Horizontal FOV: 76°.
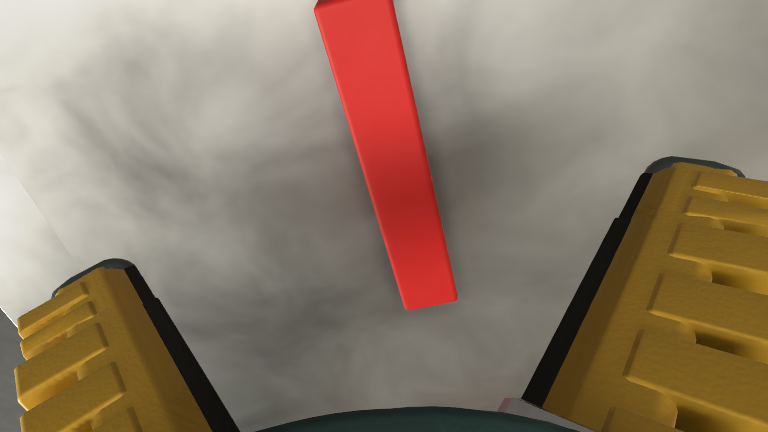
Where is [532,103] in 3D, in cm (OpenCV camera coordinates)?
(5.7, -4.3, 19.1)

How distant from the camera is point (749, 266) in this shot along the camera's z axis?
2.83 inches

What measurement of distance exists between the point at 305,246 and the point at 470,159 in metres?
0.084

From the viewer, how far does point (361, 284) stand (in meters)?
0.239

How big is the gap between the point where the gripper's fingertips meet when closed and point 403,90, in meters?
0.069

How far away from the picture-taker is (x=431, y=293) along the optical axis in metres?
0.211

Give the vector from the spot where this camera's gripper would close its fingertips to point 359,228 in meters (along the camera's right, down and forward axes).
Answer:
(-0.012, -0.006, 0.103)

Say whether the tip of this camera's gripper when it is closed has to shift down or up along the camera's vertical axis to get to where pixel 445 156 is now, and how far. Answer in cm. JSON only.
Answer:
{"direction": "up", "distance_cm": 3.6}

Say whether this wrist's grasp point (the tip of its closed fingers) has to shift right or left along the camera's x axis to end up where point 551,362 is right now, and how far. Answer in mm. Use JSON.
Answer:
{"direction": "right", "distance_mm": 22}

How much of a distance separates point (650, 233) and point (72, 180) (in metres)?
0.214

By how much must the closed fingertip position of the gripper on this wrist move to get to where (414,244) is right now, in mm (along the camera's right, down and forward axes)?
(11, 0, 79)

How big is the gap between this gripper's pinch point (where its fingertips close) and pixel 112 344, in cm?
5.9

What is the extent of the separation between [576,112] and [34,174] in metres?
0.221

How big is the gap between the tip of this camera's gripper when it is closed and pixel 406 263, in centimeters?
8.5

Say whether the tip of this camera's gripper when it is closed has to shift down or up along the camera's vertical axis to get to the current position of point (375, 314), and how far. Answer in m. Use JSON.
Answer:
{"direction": "down", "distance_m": 0.039}

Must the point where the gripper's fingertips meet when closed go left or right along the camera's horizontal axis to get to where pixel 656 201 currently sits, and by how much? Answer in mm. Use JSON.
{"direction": "right", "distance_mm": 49}

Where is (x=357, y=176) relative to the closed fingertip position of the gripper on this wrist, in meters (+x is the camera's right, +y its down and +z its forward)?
(-0.012, -0.028, 0.089)

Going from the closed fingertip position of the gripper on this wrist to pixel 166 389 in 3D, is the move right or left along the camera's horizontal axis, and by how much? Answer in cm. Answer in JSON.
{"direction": "left", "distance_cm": 3.5}

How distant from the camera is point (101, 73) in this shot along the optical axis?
0.181 meters

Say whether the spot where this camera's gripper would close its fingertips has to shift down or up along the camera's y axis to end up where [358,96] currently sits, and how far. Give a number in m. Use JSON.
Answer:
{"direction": "up", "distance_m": 0.051}
